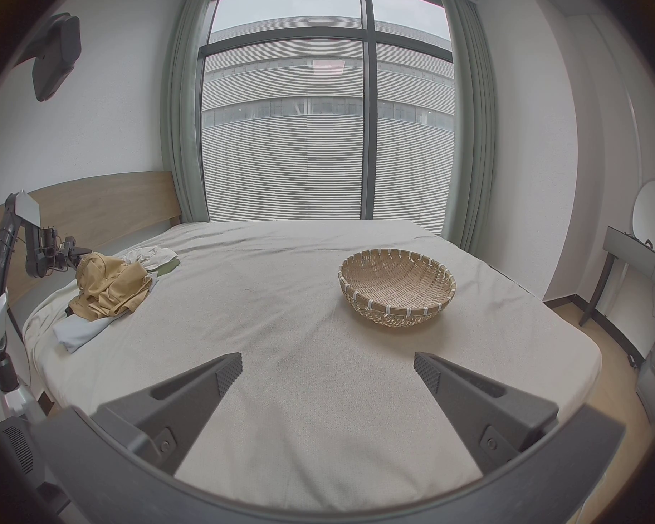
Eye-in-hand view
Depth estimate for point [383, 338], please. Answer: 33.5 centimetres
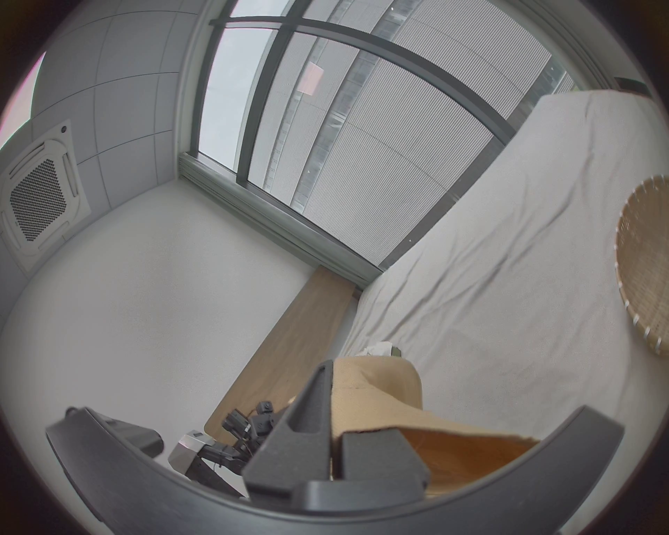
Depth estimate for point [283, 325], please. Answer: 119.2 centimetres
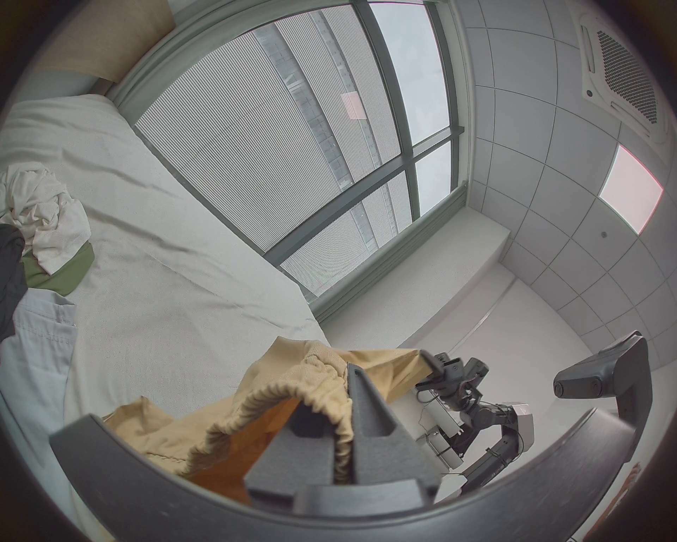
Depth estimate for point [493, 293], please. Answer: 220.1 centimetres
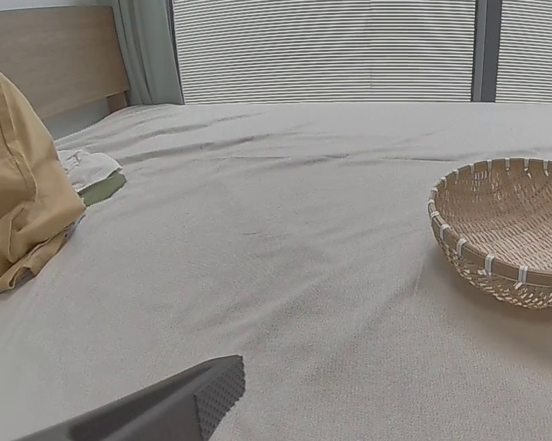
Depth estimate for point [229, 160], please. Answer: 84.9 centimetres
